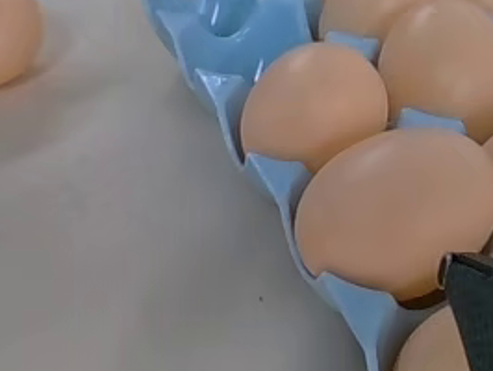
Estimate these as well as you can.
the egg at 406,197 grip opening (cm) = 4
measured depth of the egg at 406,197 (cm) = 17
